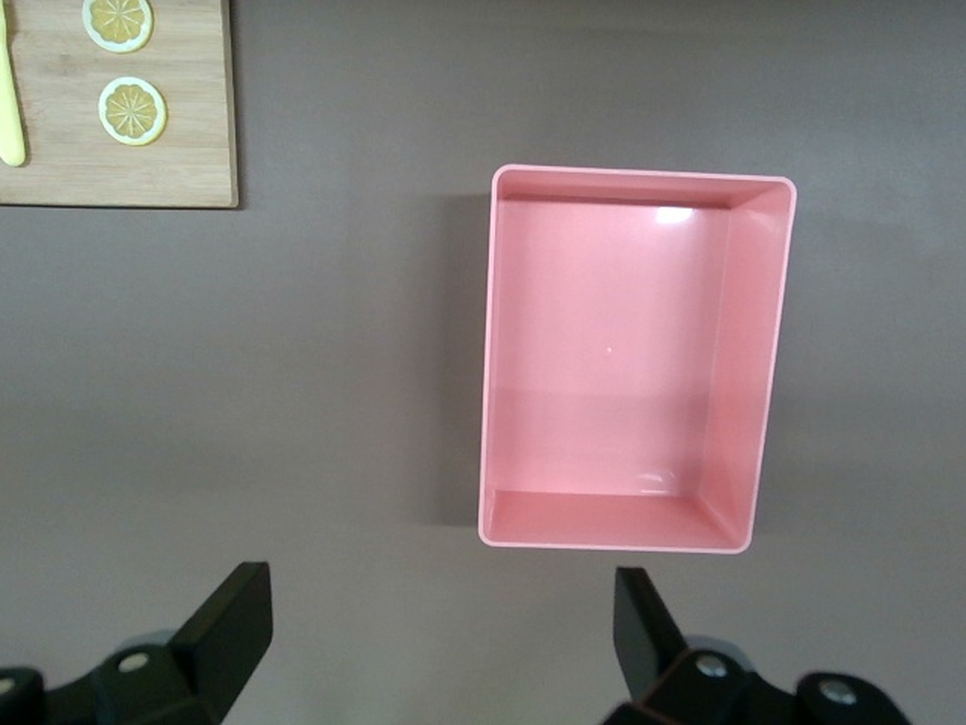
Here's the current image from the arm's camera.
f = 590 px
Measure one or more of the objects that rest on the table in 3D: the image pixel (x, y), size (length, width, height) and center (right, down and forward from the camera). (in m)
pink plastic bin: [634, 317]; [0.325, 0.242, 0.091]; [0.124, -0.002, 0.536] m

